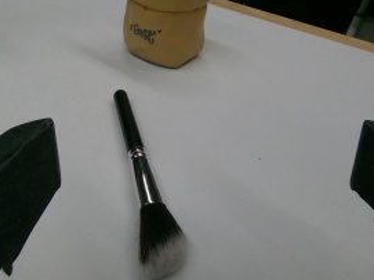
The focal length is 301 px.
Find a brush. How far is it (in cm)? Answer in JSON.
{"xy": [137, 164], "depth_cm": 18.6}
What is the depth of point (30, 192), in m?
0.072
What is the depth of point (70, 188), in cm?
18.0
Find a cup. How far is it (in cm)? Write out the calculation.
Pixel: (166, 17)
Edge pixels: (126, 6), (204, 15)
Size in the image = √((204 − 126)² + (15 − 6)²) = 79 px
True size ≈ 7.6 cm
Distance = focal length × true size / size in the image = 301 × 7.6 / 79 = 29.0 cm
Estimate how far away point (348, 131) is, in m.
0.240
